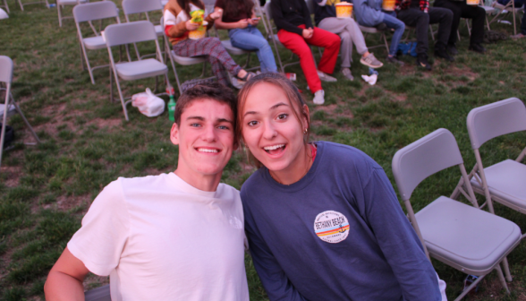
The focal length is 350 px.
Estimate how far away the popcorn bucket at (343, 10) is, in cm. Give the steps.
Edge pixels: (335, 9), (352, 9)
True span ≈ 27.6 cm
Apparent span = 352 - 335 = 17 px
Depth = focal length · true span / apparent span = 350 · 27.6 / 17 = 568.2 cm
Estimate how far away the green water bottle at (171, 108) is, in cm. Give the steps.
Edge pixels: (172, 95), (170, 120)
True span ≈ 33.4 cm
Apparent span = √((172 - 170)² + (120 - 95)²) = 25 px
Depth = focal length · true span / apparent span = 350 · 33.4 / 25 = 467.6 cm
